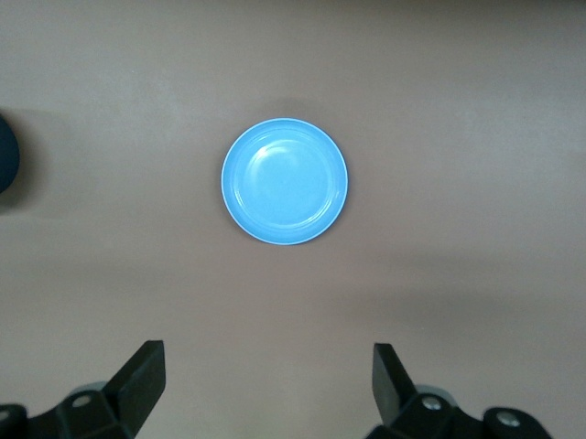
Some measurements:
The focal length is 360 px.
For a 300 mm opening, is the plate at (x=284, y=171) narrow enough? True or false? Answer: True
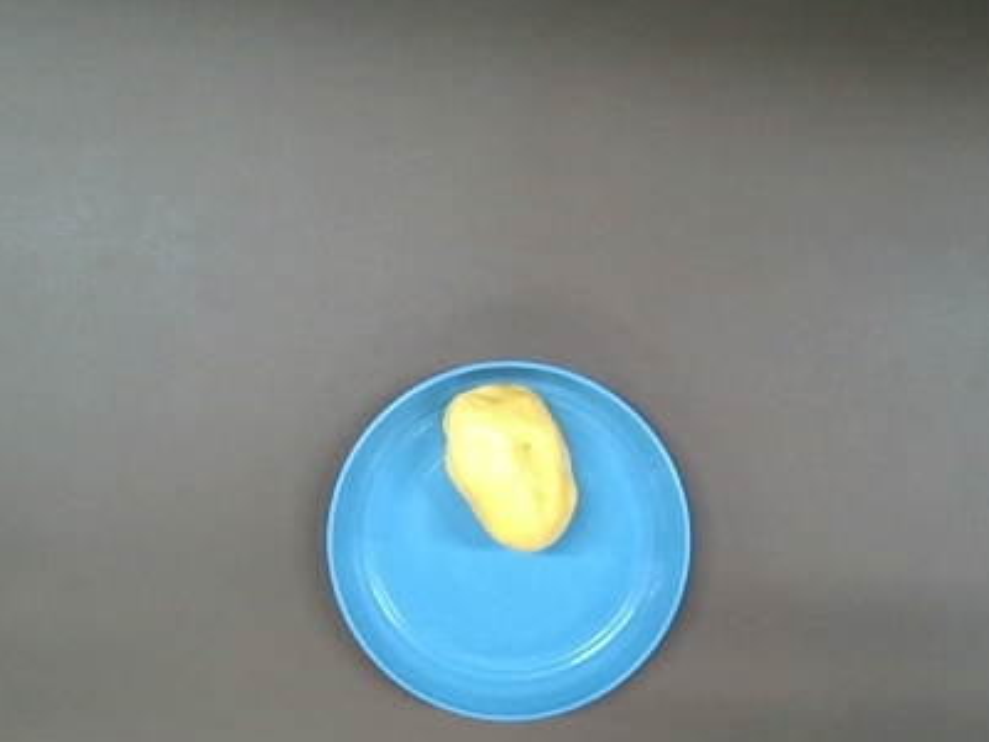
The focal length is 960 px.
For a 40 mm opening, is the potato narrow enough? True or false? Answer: False
